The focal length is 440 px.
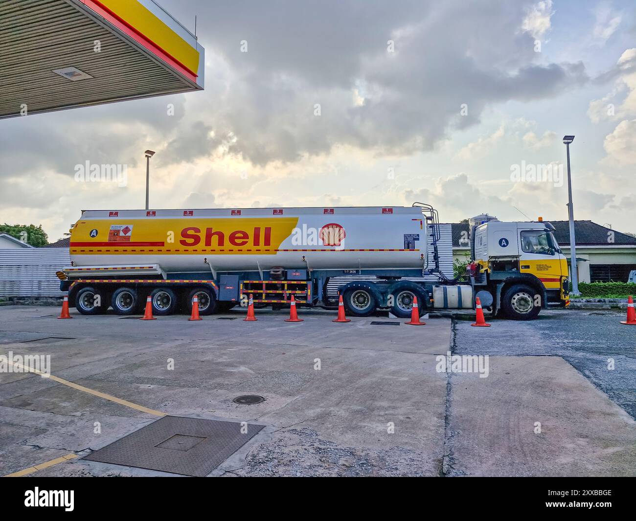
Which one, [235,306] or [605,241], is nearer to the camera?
[235,306]

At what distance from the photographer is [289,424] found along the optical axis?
4.54 m

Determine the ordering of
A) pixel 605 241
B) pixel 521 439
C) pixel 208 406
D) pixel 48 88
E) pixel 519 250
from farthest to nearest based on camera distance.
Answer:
1. pixel 605 241
2. pixel 519 250
3. pixel 48 88
4. pixel 208 406
5. pixel 521 439

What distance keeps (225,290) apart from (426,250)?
7455 millimetres

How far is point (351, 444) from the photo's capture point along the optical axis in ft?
13.0

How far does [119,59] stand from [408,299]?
35.5 feet

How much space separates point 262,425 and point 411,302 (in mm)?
11164

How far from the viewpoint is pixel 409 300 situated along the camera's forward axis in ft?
49.3

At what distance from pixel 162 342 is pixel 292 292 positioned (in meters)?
6.72

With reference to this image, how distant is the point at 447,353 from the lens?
26.7 feet

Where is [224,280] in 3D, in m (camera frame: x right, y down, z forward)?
(-3.49, 0.75, 16.42)

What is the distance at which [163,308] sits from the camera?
16.6 m

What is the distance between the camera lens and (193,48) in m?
10.4

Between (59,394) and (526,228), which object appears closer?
(59,394)

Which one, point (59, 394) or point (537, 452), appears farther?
point (59, 394)

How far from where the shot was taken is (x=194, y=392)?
5.78m

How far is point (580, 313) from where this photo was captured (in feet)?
50.1

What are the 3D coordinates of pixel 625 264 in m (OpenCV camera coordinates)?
(18.79, 0.27, 26.77)

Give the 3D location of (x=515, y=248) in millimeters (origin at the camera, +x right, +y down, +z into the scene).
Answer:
(6308, -375, 14016)

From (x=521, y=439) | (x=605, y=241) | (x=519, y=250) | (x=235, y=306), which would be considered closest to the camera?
(x=521, y=439)

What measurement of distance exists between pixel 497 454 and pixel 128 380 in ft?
16.5

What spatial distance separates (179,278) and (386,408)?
43.4ft

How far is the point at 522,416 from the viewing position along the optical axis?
464cm
